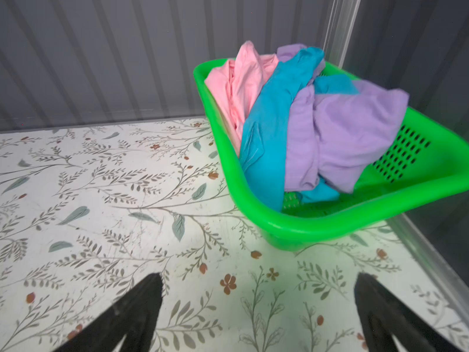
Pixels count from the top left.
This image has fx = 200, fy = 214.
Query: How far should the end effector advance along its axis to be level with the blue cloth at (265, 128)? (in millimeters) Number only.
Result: 197
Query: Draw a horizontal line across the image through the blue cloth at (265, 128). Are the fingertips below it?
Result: yes
